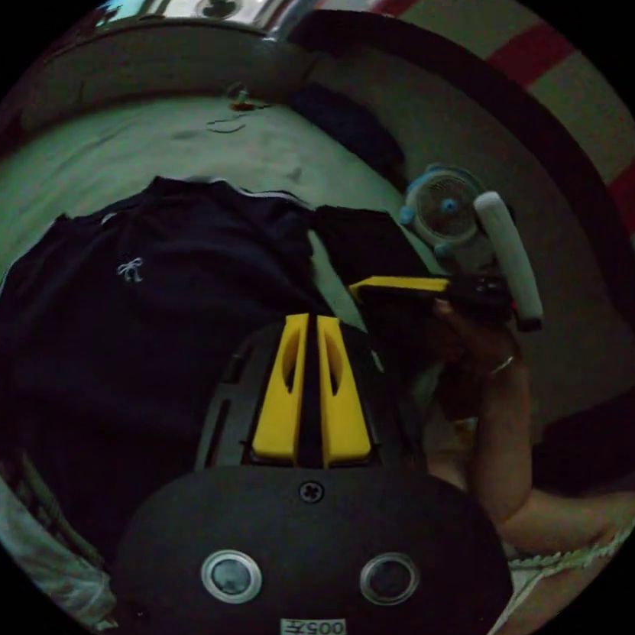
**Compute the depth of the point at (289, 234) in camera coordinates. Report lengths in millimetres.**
Depth: 494 mm.

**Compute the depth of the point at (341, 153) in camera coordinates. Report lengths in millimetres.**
Depth: 1094 mm.

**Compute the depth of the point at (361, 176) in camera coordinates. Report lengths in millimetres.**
Depth: 1024 mm.

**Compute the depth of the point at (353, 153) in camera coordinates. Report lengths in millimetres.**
Depth: 1188 mm.

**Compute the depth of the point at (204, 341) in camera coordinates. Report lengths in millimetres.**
Depth: 326 mm.

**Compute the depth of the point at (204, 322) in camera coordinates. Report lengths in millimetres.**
Depth: 336 mm.

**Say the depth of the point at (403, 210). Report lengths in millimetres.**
Somewhere near 910 mm.

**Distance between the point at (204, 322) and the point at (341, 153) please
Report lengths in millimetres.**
Just about 1309 mm.

